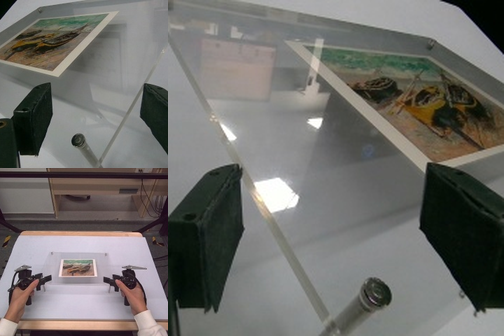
How far does the metal pin near (367, 299) lie from the point of view of this shot?
A: 10.9cm
B: 6.6cm
C: 18.0cm
=> B
Tell me how far into the scene the spot at (377, 107) sits, measured from the camera.
A: 38.4cm
B: 17.8cm
=> B
ok so the spot at (364, 311) and the spot at (221, 51), which one is further away from the camera in this shot
A: the spot at (221, 51)
B: the spot at (364, 311)
=> A
